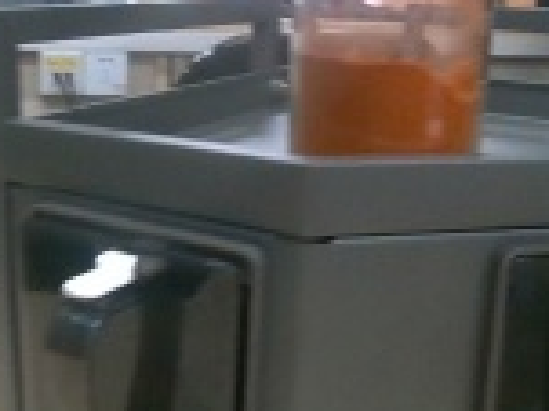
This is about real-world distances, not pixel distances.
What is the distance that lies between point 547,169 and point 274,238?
0.239 ft

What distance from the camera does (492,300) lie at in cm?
21.4

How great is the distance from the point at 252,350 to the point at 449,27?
0.108 meters

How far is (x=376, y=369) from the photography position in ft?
0.679

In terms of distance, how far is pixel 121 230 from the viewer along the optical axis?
0.685 ft

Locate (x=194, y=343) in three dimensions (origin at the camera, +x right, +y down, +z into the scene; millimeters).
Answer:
(-21, 36, 203)

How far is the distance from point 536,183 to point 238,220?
0.077m

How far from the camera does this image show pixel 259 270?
0.194 m

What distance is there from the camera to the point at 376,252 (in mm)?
198

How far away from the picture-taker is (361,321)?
7.93 inches

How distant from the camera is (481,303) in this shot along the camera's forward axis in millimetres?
214

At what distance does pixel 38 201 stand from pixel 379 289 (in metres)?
0.099

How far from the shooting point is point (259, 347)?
0.651ft

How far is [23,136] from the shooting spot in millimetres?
221

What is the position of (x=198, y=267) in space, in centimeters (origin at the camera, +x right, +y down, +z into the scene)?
(-2.0, 1.6, 19.8)

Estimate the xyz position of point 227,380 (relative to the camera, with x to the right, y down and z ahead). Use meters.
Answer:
(-0.013, 0.045, 0.202)
